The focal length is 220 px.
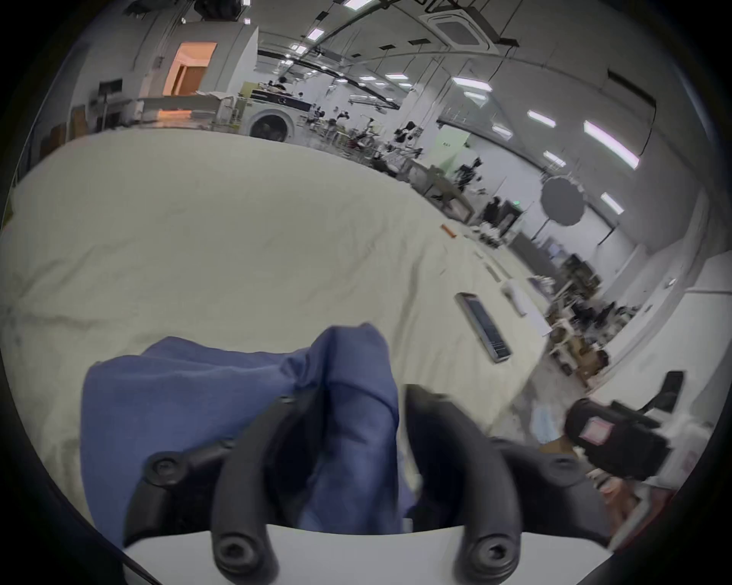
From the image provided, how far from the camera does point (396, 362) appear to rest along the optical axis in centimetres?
22.3

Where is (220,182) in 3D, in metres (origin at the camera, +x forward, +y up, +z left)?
(0.313, 0.209, 0.275)

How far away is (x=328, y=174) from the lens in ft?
2.04

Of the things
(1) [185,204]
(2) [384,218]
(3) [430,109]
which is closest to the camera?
(1) [185,204]

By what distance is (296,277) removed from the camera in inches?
9.48

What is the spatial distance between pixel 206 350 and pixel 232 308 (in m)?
0.05

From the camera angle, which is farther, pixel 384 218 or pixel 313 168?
pixel 313 168

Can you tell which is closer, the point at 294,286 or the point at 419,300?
the point at 294,286

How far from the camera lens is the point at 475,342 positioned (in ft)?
1.05

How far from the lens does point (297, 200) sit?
388 millimetres

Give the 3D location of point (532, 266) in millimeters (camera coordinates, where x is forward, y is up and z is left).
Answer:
(2621, 408, -2508)

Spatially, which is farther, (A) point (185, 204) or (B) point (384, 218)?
(B) point (384, 218)

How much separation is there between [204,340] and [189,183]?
0.33 metres

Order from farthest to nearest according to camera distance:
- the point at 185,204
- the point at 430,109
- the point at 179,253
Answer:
the point at 430,109 → the point at 185,204 → the point at 179,253

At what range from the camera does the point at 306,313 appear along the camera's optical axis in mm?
213

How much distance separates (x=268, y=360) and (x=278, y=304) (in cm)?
6.1

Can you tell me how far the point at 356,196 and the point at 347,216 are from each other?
16.5 centimetres

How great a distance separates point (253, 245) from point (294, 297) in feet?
0.31

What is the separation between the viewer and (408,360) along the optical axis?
23.3 centimetres

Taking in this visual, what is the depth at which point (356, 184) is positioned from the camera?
67.5 cm

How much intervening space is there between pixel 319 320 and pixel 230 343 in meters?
0.09

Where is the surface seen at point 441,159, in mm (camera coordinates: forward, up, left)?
(4694, 3481, -1949)

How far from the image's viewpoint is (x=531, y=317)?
0.57 metres
